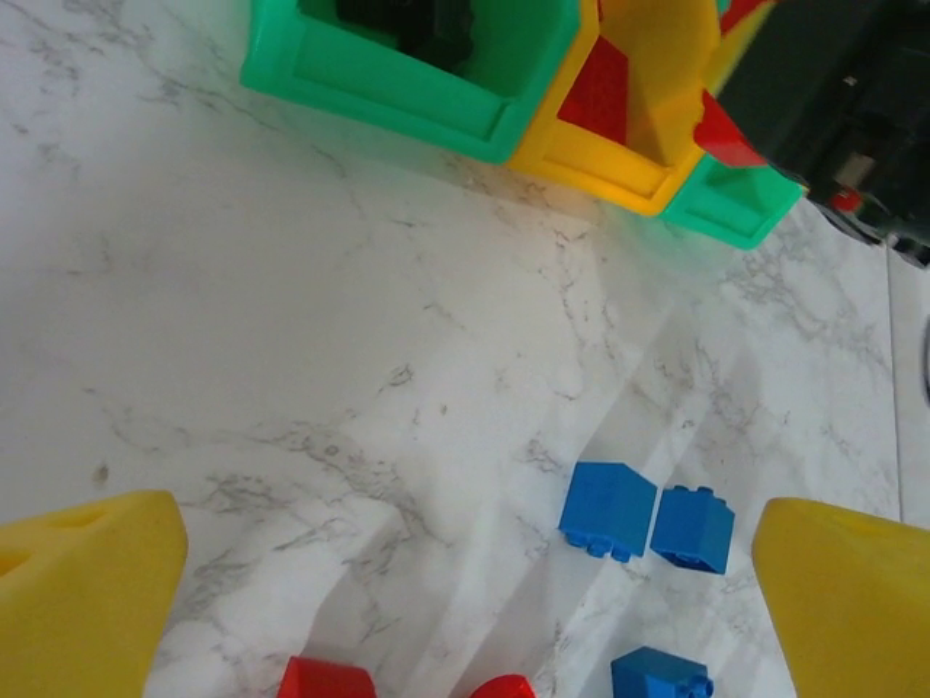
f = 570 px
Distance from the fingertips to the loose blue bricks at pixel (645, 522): 0.22 m.
